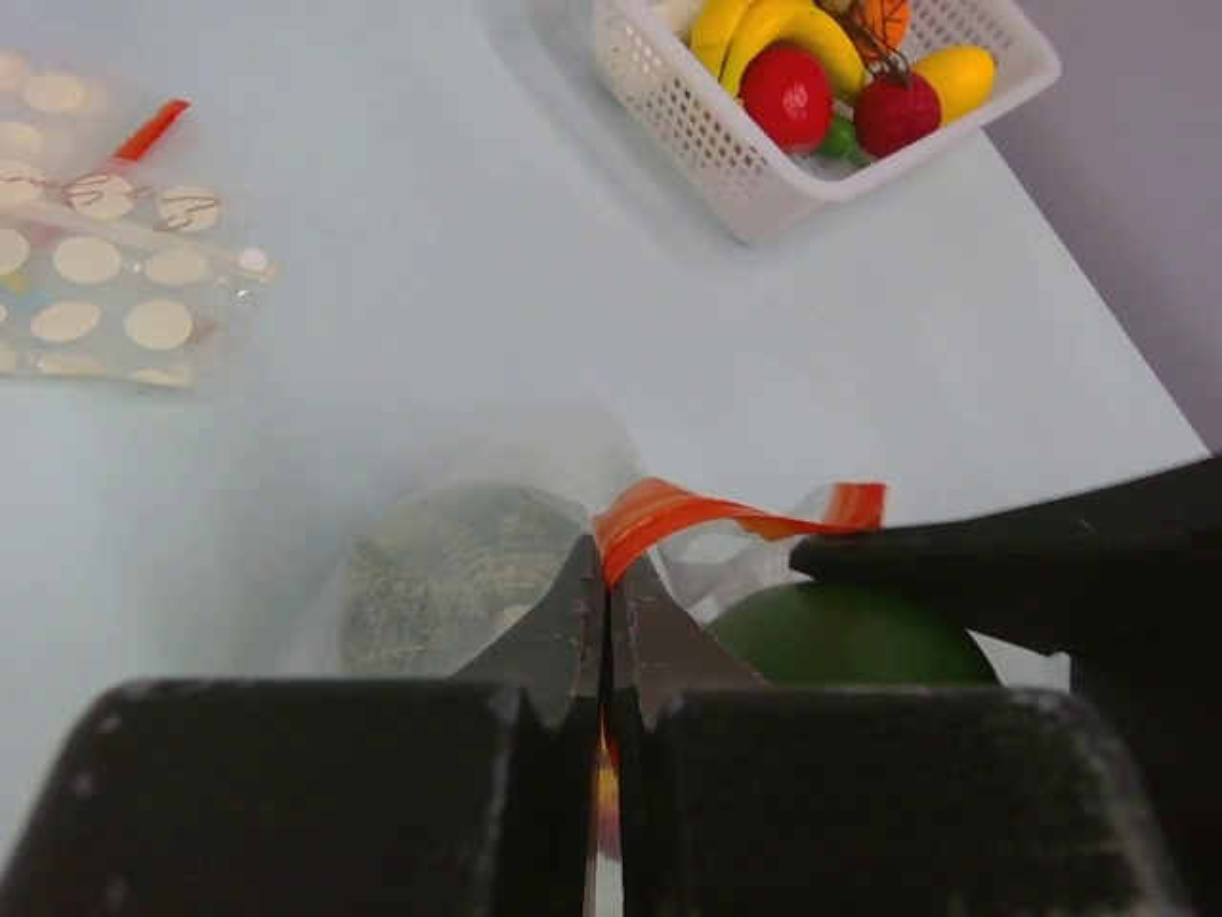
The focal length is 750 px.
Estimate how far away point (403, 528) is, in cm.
39.1
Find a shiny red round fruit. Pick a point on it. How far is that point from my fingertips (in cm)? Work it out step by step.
Where the fingertips would meet: at (608, 553), depth: about 14.9 cm
Shiny red round fruit: at (787, 90), depth: about 52.8 cm
Ahead = object depth - fingertip depth = 52.8 - 14.9 = 37.9 cm
Right of the fingertips: about 12.3 cm
Down from the fingertips: about -28.4 cm
Total distance = sqrt(ahead^2 + right^2 + down^2) = sqrt(37.9^2 + 12.3^2 + (-28.4)^2) = 48.9 cm
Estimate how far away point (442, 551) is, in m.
0.389
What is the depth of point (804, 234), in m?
0.578
